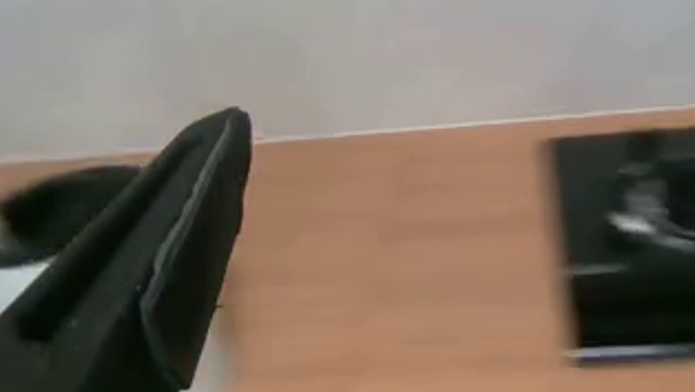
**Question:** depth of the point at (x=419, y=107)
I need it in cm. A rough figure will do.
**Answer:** About 102 cm

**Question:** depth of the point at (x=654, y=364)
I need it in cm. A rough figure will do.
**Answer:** About 56 cm

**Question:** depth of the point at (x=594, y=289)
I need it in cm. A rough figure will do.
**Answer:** About 64 cm

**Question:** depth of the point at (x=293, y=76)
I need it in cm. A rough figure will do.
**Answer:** About 102 cm

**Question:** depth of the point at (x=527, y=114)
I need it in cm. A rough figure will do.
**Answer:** About 99 cm

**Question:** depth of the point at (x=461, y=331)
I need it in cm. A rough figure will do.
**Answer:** About 64 cm

